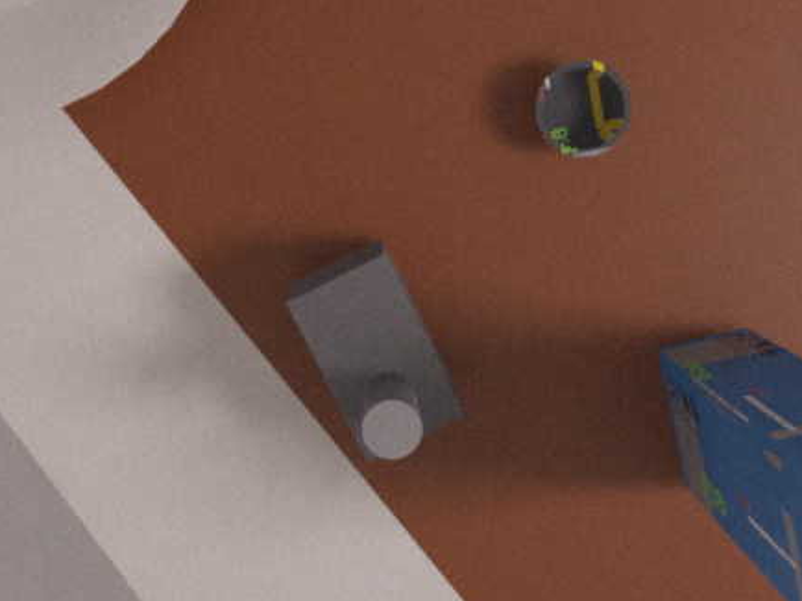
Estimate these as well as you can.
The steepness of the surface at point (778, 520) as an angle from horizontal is 90°.
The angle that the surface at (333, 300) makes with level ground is 0°.
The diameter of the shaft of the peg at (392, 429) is 2.2 cm.
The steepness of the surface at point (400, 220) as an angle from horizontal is 0°.
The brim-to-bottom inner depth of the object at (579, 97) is 1.5 cm.
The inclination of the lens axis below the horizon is 79°.
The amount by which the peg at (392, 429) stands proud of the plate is 4.0 cm.
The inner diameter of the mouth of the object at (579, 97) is 3.5 cm.
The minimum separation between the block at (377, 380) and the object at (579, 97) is 8.2 cm.
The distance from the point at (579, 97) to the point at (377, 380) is 15.2 cm.
